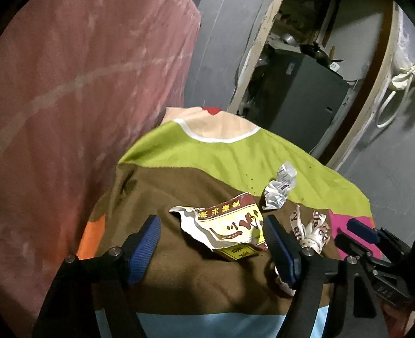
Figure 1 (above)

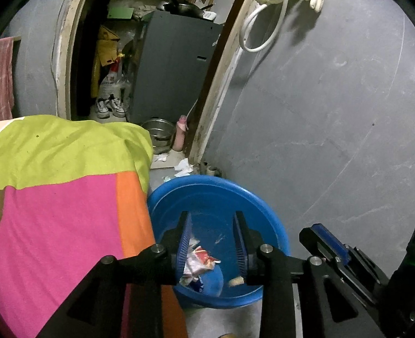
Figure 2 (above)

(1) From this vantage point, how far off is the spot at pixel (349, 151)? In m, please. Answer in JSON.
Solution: {"answer_m": 0.379}
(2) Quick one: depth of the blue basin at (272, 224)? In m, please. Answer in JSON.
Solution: {"answer_m": 0.313}
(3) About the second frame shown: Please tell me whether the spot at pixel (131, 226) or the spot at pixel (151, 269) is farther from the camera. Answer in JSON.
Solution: {"answer": "spot at pixel (131, 226)"}
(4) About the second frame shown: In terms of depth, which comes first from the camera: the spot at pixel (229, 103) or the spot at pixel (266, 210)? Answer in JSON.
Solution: {"answer": "spot at pixel (266, 210)"}
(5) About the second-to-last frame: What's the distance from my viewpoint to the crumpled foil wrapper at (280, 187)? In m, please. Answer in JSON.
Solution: {"answer_m": 0.197}
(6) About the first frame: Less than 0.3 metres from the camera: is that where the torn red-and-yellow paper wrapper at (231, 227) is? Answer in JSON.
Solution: {"answer": true}
